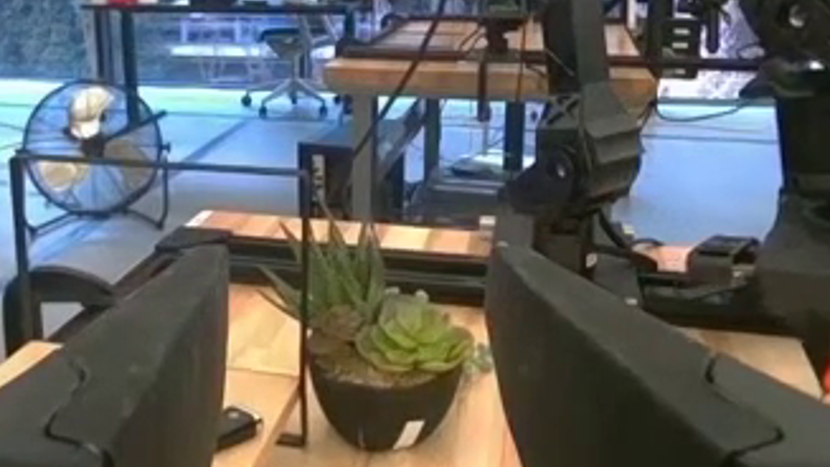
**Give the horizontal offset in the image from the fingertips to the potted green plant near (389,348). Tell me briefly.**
Best guess: 46 millimeters to the right.

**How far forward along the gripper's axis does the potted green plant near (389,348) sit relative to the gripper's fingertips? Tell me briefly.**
The potted green plant near (389,348): 336 millimeters.

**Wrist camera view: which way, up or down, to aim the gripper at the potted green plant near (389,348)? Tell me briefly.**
Move down in the image.

